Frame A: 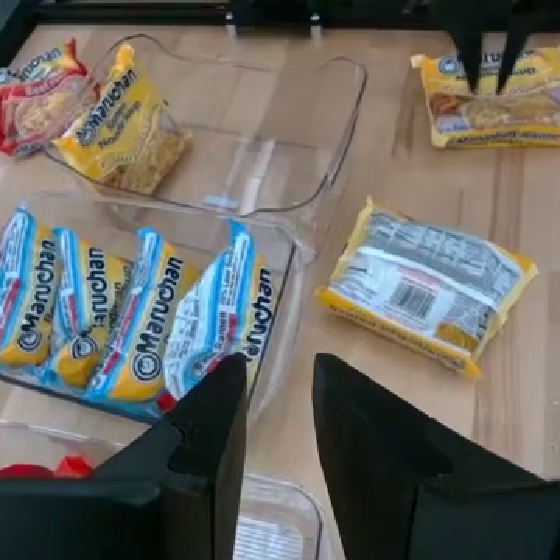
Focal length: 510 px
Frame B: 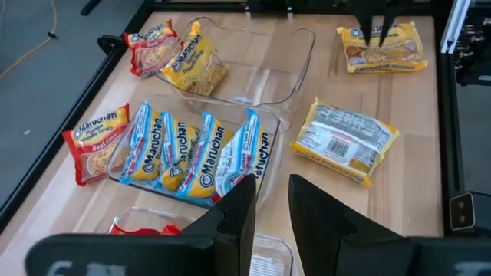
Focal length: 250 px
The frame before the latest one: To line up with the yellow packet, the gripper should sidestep right.
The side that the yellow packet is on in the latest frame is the right.
